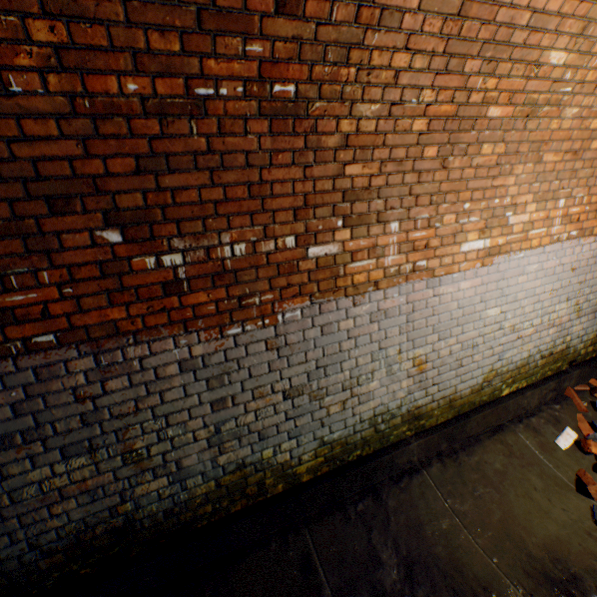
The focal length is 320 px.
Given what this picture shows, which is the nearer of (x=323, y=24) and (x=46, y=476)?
(x=323, y=24)

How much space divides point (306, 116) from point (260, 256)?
0.93 meters

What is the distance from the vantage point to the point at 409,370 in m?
3.08

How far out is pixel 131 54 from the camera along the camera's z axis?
147 cm

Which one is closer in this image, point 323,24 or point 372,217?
point 323,24

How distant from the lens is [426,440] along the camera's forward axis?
321cm

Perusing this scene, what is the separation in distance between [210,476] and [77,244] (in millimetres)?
1889

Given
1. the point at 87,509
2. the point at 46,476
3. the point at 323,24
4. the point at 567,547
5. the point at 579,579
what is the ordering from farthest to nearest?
the point at 567,547
the point at 579,579
the point at 87,509
the point at 46,476
the point at 323,24

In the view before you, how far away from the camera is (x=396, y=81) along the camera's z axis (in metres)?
2.08

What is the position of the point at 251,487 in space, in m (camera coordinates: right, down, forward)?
(-0.39, 1.54, 2.62)

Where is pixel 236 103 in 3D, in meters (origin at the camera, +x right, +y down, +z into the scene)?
(-0.35, -1.10, 1.78)

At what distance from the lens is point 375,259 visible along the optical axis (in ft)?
8.65

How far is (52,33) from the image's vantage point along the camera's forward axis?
4.33 feet

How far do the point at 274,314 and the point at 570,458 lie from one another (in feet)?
11.4

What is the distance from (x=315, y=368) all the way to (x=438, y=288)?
4.57 ft

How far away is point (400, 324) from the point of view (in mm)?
2914

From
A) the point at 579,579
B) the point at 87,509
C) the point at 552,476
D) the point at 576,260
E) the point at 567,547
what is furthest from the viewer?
the point at 576,260

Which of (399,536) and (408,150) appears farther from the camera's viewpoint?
(399,536)

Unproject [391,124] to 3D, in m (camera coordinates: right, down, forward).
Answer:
(0.66, -1.23, 2.25)

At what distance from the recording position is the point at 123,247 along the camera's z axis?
1857 millimetres

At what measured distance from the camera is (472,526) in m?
2.80

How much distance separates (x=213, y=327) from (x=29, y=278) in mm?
1062

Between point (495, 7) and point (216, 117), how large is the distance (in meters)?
1.89
